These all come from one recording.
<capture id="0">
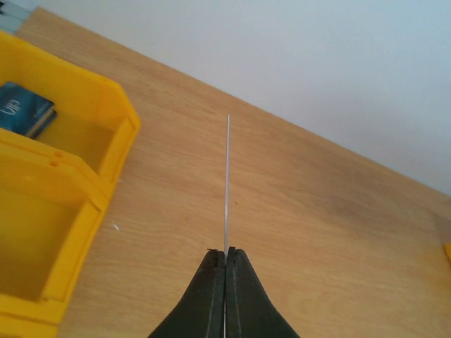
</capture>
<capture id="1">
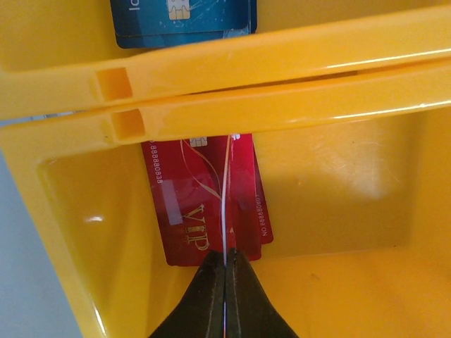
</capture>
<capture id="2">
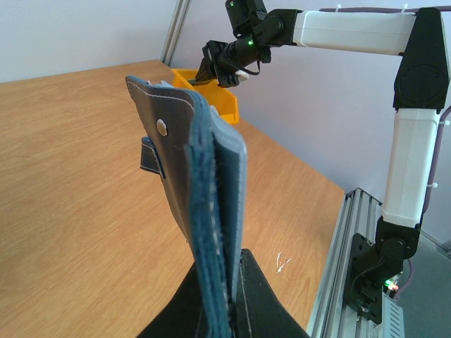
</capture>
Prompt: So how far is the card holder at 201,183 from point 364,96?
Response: 745mm.

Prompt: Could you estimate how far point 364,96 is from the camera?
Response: 694mm.

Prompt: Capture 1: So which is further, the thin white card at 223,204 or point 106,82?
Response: The thin white card at 223,204.

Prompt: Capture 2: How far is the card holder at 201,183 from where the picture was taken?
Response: 69mm.

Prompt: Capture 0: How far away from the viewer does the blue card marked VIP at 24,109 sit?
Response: 314mm.

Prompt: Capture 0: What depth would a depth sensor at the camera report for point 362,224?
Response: 549mm.

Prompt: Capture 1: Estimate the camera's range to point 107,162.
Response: 106mm.

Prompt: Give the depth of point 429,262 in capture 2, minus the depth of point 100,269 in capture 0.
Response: 376mm.

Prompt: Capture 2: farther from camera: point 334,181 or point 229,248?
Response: Point 334,181.

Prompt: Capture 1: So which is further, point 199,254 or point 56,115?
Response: Point 199,254.

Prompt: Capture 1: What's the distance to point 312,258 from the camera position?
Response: 165mm.

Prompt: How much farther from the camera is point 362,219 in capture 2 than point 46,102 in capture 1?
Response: 625mm.

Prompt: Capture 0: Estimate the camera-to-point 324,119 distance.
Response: 587mm.

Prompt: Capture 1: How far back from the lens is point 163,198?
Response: 149mm.

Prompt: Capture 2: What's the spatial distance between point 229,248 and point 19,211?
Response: 408mm.

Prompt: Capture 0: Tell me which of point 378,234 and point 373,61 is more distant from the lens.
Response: Point 378,234.

